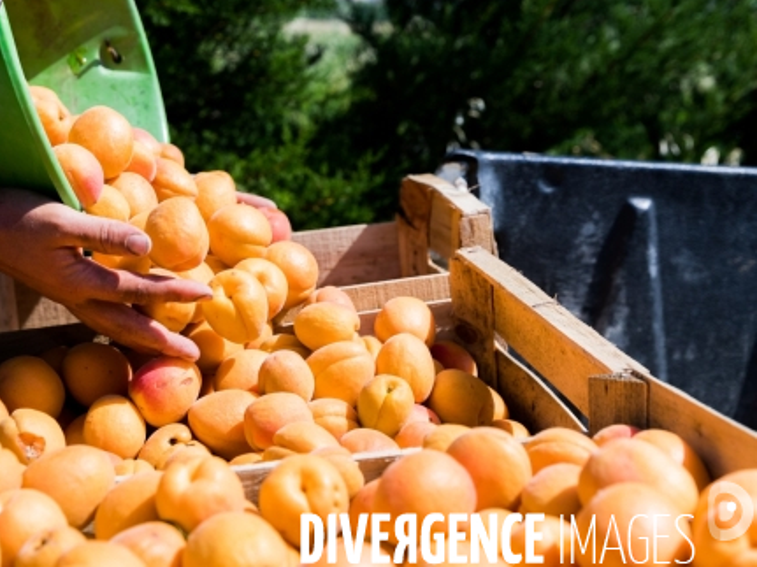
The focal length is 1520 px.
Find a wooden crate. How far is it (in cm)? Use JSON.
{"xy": [332, 253], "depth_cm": 123.4}
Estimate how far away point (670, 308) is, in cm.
128.3
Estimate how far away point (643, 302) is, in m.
1.28
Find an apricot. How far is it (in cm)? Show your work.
Location: (638, 471)
Edge pixels: (585, 464), (694, 483)
Apparent size = sqrt((694 - 585)^2 + (483 - 464)^2) = 111 px
True size: about 5.5 cm
Distance from the camera = focal length * true size / apparent size = 1520 * 5.5 / 111 = 75.3 cm
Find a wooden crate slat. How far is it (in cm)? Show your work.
Location: (531, 323)
Edge pixels: (454, 265), (641, 369)
Apparent size = sqrt((641 - 454)^2 + (369 - 265)^2) = 214 px
True size: about 13.3 cm
Distance from the camera = focal length * true size / apparent size = 1520 * 13.3 / 214 = 94.5 cm
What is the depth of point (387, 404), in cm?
90.5
